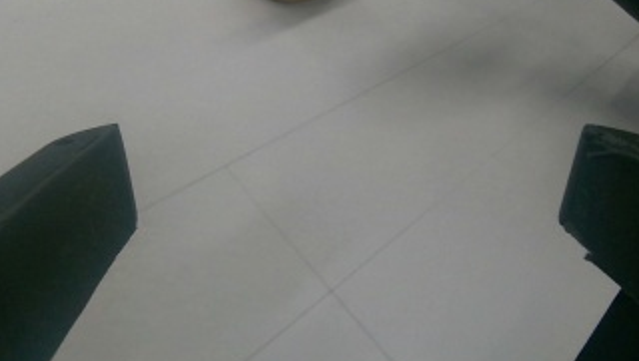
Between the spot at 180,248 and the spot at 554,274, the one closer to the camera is the spot at 180,248.
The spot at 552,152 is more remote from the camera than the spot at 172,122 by 2.3 inches.
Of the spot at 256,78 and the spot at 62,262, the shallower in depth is the spot at 62,262.
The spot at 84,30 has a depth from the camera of 11.2 inches.
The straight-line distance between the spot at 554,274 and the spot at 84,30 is 13.1 inches.
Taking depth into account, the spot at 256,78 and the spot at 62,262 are 9.5 inches apart.
